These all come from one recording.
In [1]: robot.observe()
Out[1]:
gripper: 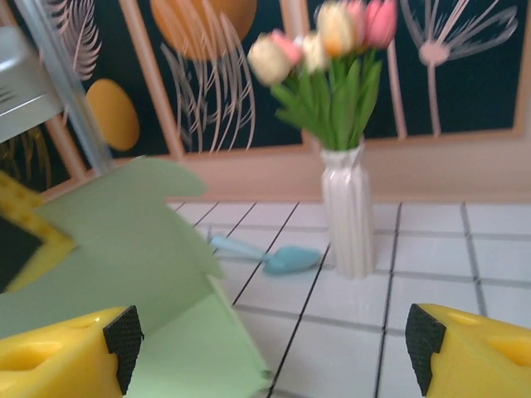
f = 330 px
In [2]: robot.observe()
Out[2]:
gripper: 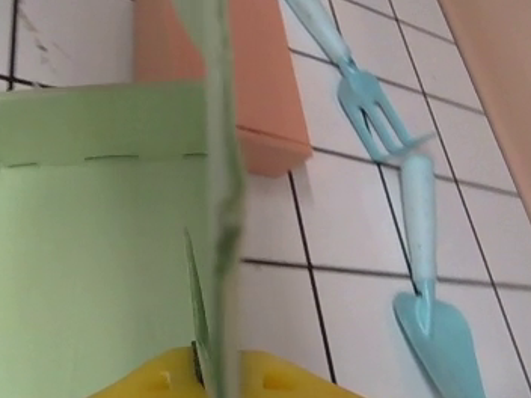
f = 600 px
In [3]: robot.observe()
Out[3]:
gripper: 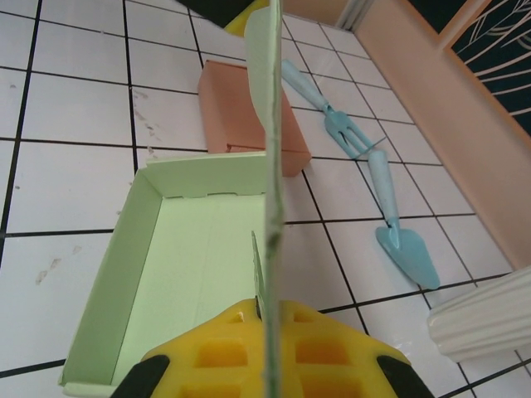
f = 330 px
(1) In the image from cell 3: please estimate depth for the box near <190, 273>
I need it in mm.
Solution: Approx. 224 mm.
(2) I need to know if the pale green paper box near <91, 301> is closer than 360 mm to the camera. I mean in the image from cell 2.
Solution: Yes.
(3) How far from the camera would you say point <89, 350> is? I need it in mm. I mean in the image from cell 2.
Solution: Approx. 210 mm.
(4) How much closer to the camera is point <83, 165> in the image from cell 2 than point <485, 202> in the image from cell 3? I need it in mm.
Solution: 275 mm.
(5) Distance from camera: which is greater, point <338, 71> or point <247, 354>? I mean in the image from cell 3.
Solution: Point <338, 71>.
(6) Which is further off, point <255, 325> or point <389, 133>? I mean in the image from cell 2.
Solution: Point <389, 133>.
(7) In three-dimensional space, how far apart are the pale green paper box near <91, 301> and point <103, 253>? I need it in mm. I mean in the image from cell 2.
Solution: Approx. 21 mm.
